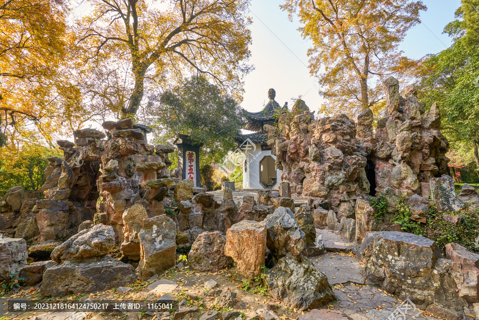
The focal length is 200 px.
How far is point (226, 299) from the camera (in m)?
2.900
